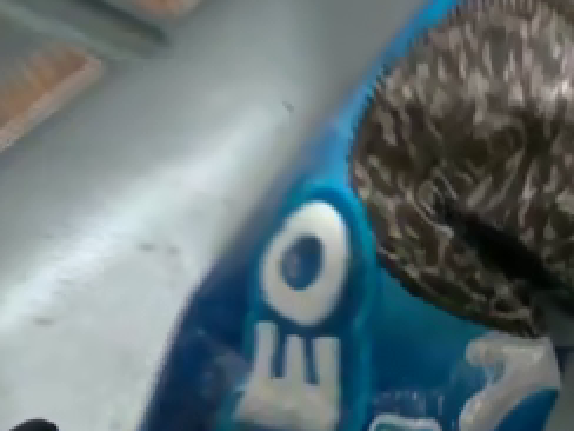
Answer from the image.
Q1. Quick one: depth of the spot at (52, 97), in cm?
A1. It's 11.9 centimetres away.

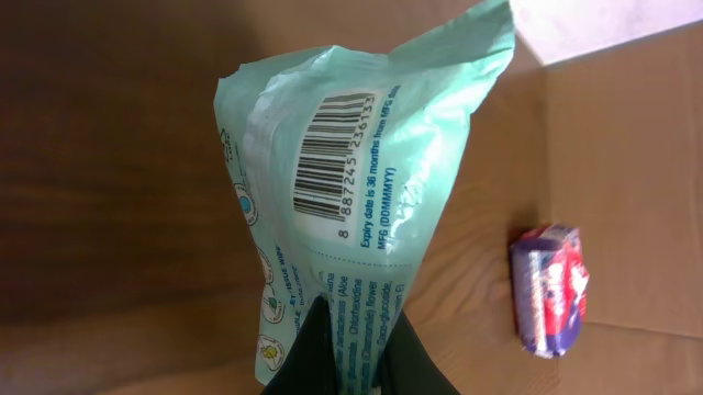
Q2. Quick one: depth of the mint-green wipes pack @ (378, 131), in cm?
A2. It's 7.1 centimetres away.

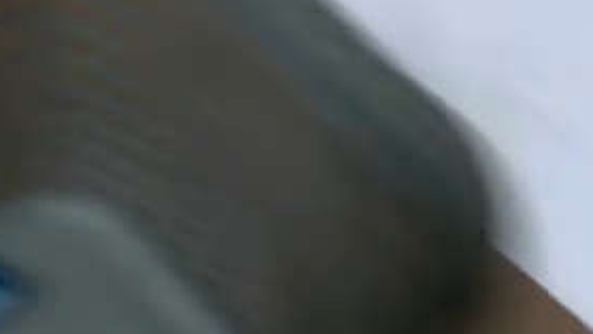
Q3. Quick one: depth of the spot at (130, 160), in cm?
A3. It's 46.5 centimetres away.

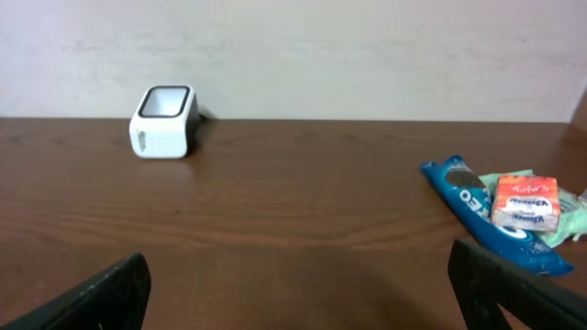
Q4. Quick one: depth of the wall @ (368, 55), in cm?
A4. It's 56.3 centimetres away.

